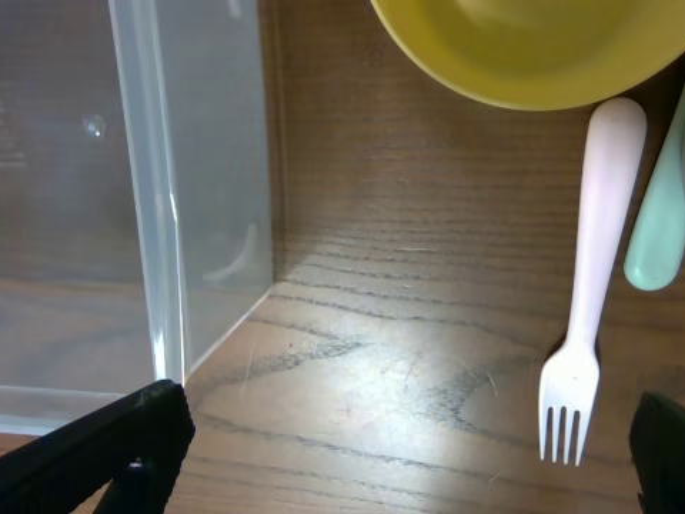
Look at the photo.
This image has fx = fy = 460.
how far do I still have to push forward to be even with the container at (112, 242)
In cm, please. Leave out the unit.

13.9

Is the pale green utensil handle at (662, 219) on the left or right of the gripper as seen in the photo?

right

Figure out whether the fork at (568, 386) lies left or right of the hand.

right

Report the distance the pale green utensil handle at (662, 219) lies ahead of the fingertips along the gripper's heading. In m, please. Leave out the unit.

0.103

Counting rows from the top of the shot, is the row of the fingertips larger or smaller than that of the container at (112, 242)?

larger

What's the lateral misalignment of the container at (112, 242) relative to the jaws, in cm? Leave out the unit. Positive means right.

-14.7

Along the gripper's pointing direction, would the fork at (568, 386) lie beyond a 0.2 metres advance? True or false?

false

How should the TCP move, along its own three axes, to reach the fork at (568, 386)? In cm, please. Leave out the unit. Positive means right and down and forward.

7.5, 7.1, 9.6

